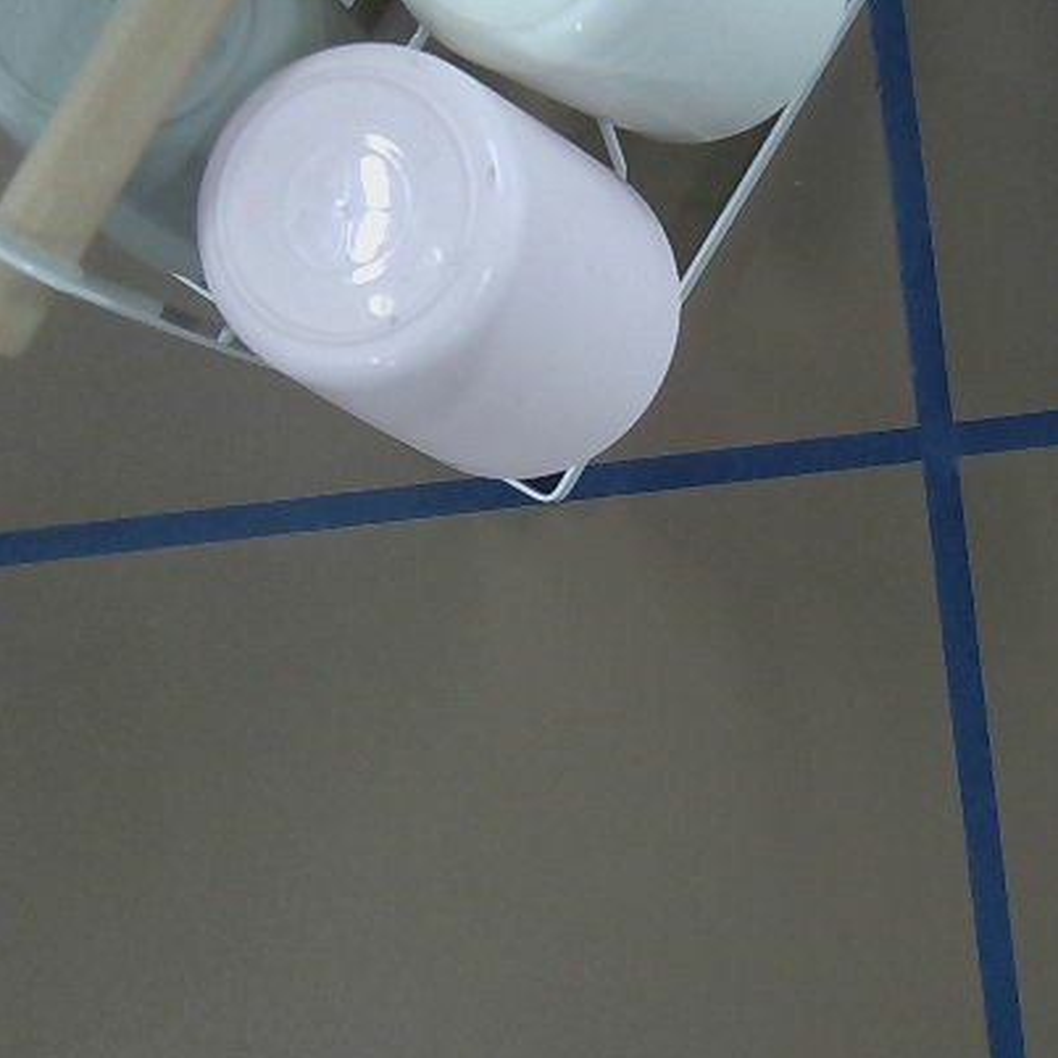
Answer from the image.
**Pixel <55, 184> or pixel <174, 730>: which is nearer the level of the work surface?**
Pixel <174, 730> is lower.

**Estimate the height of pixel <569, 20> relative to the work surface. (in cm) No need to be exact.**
It's 15cm up.

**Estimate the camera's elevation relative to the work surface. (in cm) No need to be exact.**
It's 36cm up.

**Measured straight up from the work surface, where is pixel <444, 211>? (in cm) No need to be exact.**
It's 16cm up.

